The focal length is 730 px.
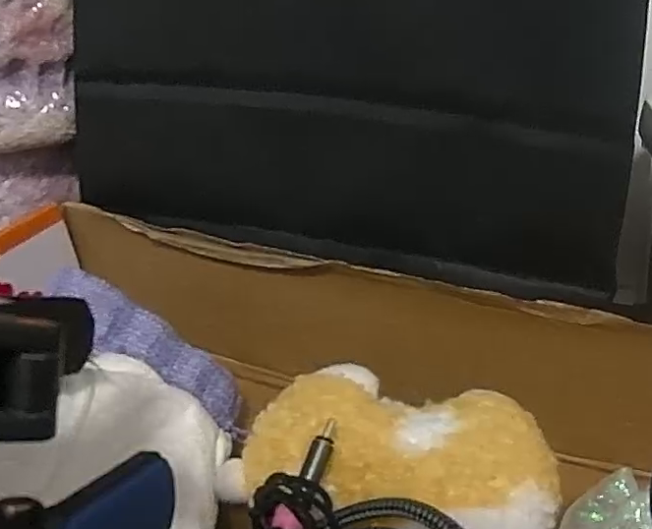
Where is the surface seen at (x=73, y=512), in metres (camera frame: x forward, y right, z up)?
(0.094, -0.036, -0.034)

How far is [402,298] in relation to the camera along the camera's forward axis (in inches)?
10.83

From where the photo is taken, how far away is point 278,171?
0.313 meters

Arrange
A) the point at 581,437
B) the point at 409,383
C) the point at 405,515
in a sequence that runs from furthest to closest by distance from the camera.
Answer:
1. the point at 409,383
2. the point at 581,437
3. the point at 405,515

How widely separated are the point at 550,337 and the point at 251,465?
114 millimetres

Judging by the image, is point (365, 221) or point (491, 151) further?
point (365, 221)

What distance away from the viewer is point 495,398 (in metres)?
0.224

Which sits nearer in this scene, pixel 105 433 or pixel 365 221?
pixel 105 433

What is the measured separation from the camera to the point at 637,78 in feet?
0.761

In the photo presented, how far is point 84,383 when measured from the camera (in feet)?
0.745

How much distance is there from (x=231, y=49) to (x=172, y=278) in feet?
0.343

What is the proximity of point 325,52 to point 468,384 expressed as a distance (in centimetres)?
14.3

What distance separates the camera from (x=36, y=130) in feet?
1.119

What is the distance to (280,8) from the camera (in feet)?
0.932

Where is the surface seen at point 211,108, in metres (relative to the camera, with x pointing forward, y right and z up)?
(0.312, -0.050, 0.067)

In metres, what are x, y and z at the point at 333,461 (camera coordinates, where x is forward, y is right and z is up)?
(0.217, 0.002, -0.060)

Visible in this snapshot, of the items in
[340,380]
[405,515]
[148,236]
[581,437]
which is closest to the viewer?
[405,515]

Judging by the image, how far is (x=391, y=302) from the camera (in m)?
0.278

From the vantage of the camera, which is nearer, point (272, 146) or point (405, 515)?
point (405, 515)

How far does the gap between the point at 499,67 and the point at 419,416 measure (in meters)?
0.129

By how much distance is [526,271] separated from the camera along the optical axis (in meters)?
0.284

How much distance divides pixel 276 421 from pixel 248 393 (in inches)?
3.40

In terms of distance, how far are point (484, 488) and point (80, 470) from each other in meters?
0.119
